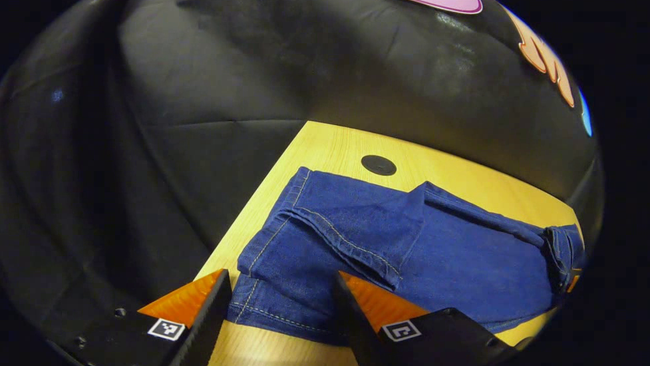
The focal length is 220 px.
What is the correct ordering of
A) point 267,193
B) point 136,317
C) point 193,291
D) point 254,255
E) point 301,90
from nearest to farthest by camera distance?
point 136,317
point 193,291
point 254,255
point 267,193
point 301,90

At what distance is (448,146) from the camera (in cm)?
41.7

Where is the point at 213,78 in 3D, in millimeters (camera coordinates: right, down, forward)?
(-195, -226, 313)

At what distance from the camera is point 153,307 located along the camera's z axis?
0.063 m

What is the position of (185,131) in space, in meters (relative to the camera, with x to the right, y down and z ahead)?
(-0.280, -0.126, 0.358)

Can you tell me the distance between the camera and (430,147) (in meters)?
0.434

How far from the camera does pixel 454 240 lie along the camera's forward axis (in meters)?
0.215

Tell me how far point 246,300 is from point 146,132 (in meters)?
0.441

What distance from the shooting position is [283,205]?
22.5 centimetres

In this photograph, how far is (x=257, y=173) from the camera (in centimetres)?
45.7

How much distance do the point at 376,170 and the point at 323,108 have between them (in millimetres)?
185

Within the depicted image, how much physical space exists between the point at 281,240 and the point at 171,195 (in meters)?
0.377

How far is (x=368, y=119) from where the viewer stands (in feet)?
1.352

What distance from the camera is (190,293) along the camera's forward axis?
0.296 feet

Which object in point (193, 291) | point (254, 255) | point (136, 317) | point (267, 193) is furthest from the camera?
point (267, 193)

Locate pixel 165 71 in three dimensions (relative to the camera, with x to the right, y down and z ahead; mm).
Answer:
(-292, -257, 273)

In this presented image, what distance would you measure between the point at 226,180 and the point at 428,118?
46.5cm

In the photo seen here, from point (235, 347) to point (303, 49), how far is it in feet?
1.504

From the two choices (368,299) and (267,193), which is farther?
(267,193)

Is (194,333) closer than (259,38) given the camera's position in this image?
Yes

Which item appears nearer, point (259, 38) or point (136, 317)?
point (136, 317)

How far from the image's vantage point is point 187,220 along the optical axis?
433mm

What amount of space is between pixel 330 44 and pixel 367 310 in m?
0.405
